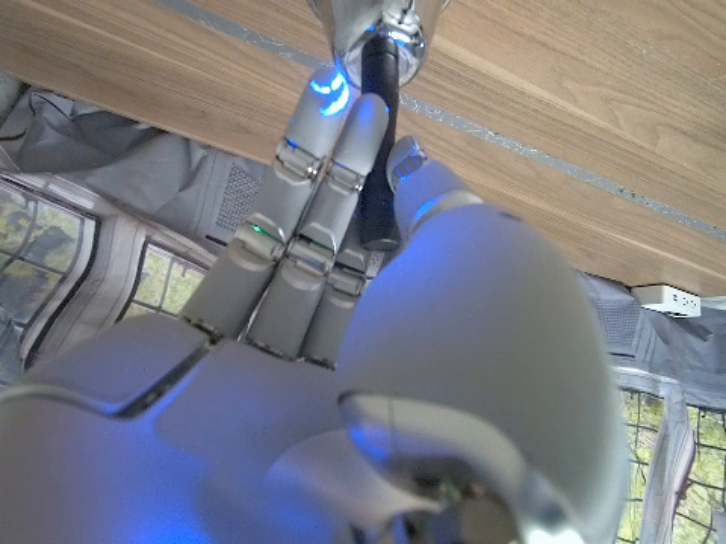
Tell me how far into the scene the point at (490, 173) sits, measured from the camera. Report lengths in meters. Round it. approximately 0.52 m
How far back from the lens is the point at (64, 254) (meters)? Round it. approximately 0.46 m
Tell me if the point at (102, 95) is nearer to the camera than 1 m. yes
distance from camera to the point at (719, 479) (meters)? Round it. approximately 0.82 m
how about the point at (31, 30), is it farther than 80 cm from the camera no
